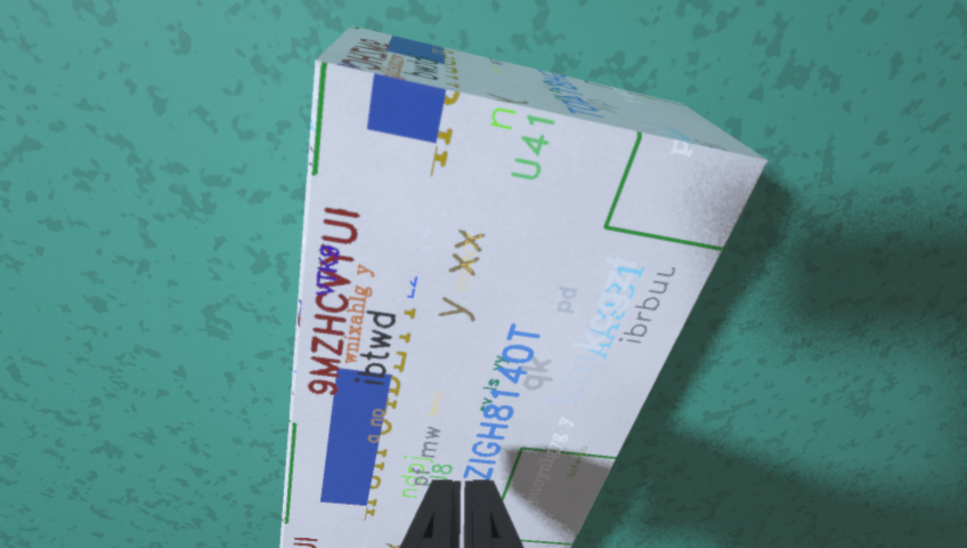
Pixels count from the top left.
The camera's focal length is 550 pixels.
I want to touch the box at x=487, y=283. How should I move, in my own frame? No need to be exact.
Right by 1 cm, up by 4 cm, forward by 1 cm.
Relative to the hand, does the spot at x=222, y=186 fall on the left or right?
Left.
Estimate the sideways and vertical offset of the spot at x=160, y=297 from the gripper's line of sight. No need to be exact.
Left by 8 cm, up by 2 cm.
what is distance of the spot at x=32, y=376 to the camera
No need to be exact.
16 cm.
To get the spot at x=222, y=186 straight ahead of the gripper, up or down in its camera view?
Up.
